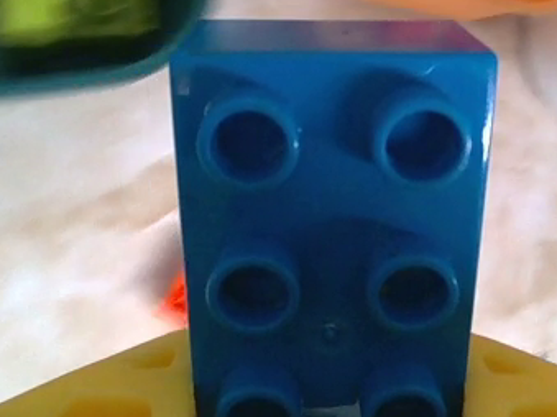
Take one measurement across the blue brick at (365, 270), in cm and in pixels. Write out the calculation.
Real span ≈ 3.2 cm
Edge pixels: (186, 270), (475, 270)
Apparent span = 475 − 186 = 289 px
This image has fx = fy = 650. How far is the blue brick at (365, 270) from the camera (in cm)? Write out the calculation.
Depth = focal length × real span / apparent span = 650 × 3.2 / 289 = 7.2 cm
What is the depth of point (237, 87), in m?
0.064
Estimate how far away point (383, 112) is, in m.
0.064
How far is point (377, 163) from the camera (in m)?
0.064
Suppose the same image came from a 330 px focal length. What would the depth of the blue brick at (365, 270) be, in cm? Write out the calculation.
Depth = focal length × real span / apparent span = 330 × 3.2 / 289 = 3.7 cm
